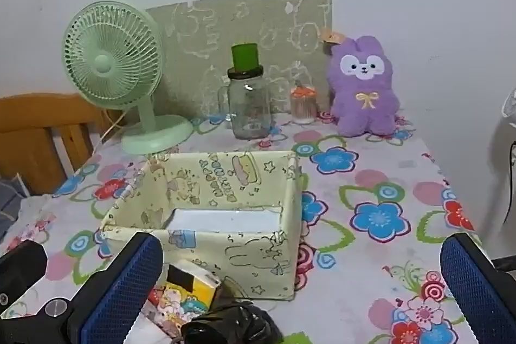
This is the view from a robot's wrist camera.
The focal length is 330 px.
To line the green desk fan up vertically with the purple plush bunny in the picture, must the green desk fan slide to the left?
no
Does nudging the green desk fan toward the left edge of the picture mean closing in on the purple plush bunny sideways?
no
